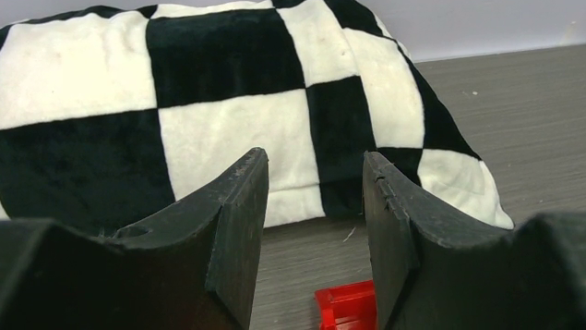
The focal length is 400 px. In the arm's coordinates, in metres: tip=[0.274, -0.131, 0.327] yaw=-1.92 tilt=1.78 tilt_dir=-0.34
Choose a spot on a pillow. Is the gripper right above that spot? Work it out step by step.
Pillow: pixel (161, 99)
Spot straight below the gripper: below the picture
Offset right in the picture ≈ -0.147 m
Offset up in the picture ≈ 0.198 m
Picture right, in the arm's axes = (cos(yaw), sin(yaw)) = (cos(-1.92), sin(-1.92)) = (-0.342, -0.940)
Picture up, in the arm's axes = (-sin(yaw), cos(yaw)) = (0.940, -0.342)
Move = offset right × picture right + offset up × picture up = -0.147 × (-0.342, -0.940) + 0.198 × (0.940, -0.342) = (0.236, 0.070) m
Target = tip + move = (0.274, -0.131) + (0.236, 0.070) = (0.510, -0.061) m
Length of the move = √(0.236² + 0.070²) = 0.246 m
Lined up (within 0.02 m)? 0.246 ≥ 0.02, so no
